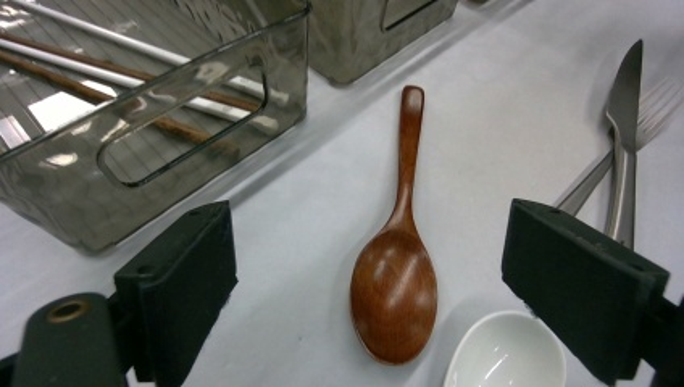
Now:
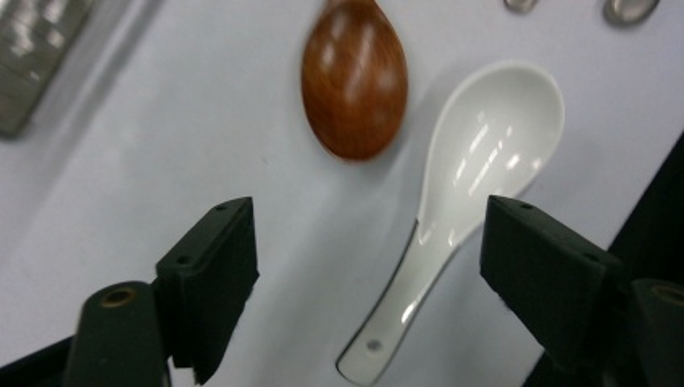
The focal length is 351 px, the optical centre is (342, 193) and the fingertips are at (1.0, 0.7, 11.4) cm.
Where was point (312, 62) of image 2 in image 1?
[363, 268]
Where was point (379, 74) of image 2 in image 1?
[416, 293]
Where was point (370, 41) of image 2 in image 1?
[413, 266]
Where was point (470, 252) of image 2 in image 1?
out of view
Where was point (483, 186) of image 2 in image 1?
out of view
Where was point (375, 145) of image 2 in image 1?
[404, 352]
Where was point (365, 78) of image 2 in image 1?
[404, 292]
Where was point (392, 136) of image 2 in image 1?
[421, 348]
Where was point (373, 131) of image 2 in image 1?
[403, 339]
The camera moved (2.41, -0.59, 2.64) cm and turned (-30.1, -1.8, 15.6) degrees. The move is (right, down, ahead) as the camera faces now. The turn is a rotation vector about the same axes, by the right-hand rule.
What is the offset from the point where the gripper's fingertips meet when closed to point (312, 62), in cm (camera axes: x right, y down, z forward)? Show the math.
Same point in image 1: (363, 268)
Lens distortion: small
With the camera's turn undone = (363, 268) rotated by (30.1, 1.8, -15.6) degrees = (369, 70)
Shift in x = 369 - 312 = 57 px
Pixels from centre = 369 - 342 = 27 px
Depth = (focal length * move right - pixels from centre * move ahead) / shift = (351 * 2.41 - 27 * 2.64) / 57 = (845.91 - 71.28) / 57 = 774.63 / 57 = 13.6 cm
Right of the camera = (x - centre x) * depth / focal length = (312 - 342) * 13.6 / 351 = -1.2 cm
Down from the camera = (y - centre y) * depth / focal length = (62 - 193) * 13.6 / 351 = -5.1 cm
From the fingertips = (right, down, depth) - fingertips = (-1.2, -5.1, 13.6) - (1.0, 0.7, 11.4) = (-2.2, -5.8, 2.2) cm
Between the fingers? no
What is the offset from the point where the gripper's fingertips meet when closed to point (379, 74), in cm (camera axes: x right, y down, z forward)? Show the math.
Same point in image 1: (416, 293)
Lens distortion: small
With the camera's turn undone = (416, 293) rotated by (30.1, 1.8, -15.6) degrees = (427, 81)
Shift in x = 427 - 379 = 48 px
Pixels from centre = 427 - 342 = 85 px
Depth = (focal length * move right - pixels from centre * move ahead) / shift = (351 * 2.41 - 85 * 2.64) / 48 = (845.91 - 224.4) / 48 = 621.51 / 48 = 12.9 cm
Right of the camera = (x - centre x) * depth / focal length = (379 - 342) * 12.9 / 351 = 1.4 cm
Down from the camera = (y - centre y) * depth / focal length = (74 - 193) * 12.9 / 351 = -4.4 cm
From the fingertips = (right, down, depth) - fingertips = (1.4, -4.4, 12.9) - (1.0, 0.7, 11.4) = (0.4, -5.1, 1.5) cm
Between the fingers? no
